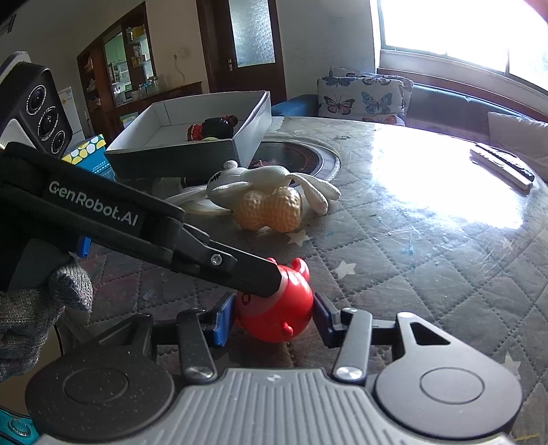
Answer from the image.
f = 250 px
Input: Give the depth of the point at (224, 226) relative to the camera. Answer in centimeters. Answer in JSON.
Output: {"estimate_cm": 28.6}
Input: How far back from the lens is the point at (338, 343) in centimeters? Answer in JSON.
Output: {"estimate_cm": 9.7}
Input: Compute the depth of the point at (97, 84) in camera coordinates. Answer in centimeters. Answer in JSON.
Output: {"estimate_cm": 300.7}
